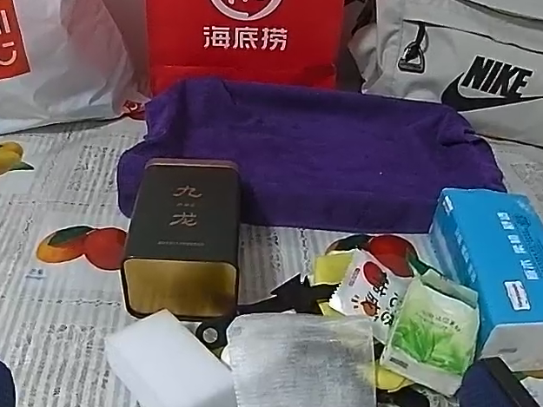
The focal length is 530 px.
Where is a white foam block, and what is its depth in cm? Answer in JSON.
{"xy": [172, 375], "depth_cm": 31.0}
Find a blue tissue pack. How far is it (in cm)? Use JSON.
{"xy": [491, 242], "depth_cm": 38.0}
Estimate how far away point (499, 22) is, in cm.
58.5
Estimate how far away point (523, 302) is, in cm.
33.1
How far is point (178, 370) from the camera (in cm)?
31.3
